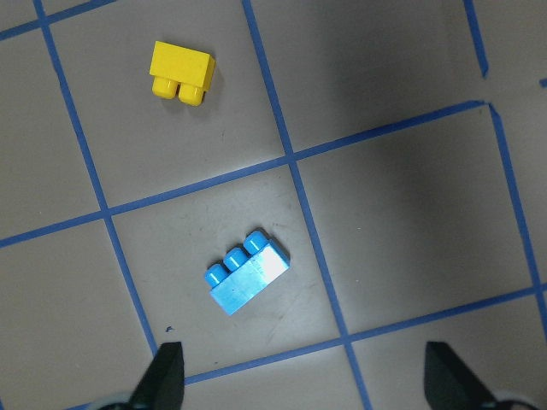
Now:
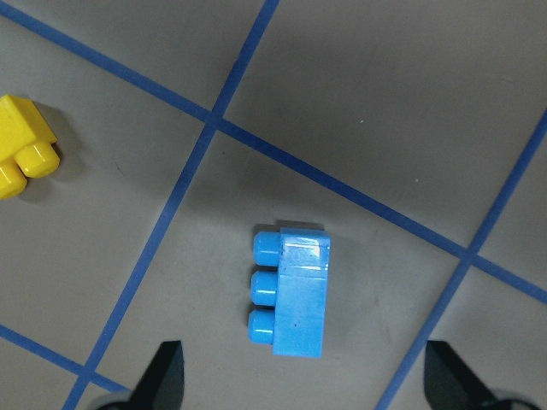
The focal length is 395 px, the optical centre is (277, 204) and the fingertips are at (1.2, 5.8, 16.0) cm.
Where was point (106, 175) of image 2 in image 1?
[214, 130]
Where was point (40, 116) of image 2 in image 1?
[210, 73]
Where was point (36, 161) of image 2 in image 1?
[189, 95]
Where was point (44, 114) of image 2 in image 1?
[214, 73]
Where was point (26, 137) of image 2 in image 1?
[198, 82]
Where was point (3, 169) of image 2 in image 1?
[171, 85]
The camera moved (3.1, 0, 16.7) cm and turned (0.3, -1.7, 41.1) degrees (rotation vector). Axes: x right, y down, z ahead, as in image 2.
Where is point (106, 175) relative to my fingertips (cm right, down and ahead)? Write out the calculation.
Match in image 1: (214, 130)
Lens distortion: small
With the camera's turn undone = (214, 130) rotated by (-0.3, 1.7, -41.1) degrees = (193, 188)
Disparity in x = 193 - 106 = 87 px
Pixels from centre = 193 - 277 = -84 px
Depth = (focal length * move right - pixels from centre * move ahead) / disparity = (395 * 3.1 - (-84) * 16.7) / 87 = (1224.5 - (-1402.8)) / 87 = 2627.3 / 87 = 30.2 cm
Right of the camera = (x - centre x) * depth / focal length = (106 - 277) * 30.2 / 395 = -13.1 cm
Down from the camera = (y - centre y) * depth / focal length = (175 - 204) * 30.2 / 395 = -2.2 cm
From the fingertips = (right, down, depth) - fingertips = (-13.1, -2.2, 30.2) - (1.2, 5.8, 16.0) = (-14.3, -8.0, 14.2) cm
If I closed now, would that point be between the fingertips? no
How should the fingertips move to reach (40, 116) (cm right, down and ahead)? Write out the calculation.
Match in image 1: (210, 73)
Lens distortion: small
With the camera's turn undone = (210, 73) rotated by (-0.3, 1.7, -41.1) degrees = (153, 148)
Disparity in x = 153 - 40 = 113 px
Pixels from centre = 153 - 277 = -124 px
Depth = (focal length * move right - pixels from centre * move ahead) / disparity = (395 * 3.1 - (-124) * 16.7) / 113 = (1224.5 - (-2070.8)) / 113 = 3295.3 / 113 = 29.2 cm
Right of the camera = (x - centre x) * depth / focal length = (40 - 277) * 29.2 / 395 = -17.5 cm
Down from the camera = (y - centre y) * depth / focal length = (116 - 204) * 29.2 / 395 = -6.5 cm
From the fingertips = (right, down, depth) - fingertips = (-17.5, -6.5, 29.2) - (1.2, 5.8, 16.0) = (-18.7, -12.3, 13.2) cm
If I closed now, would that point be between the fingertips? no
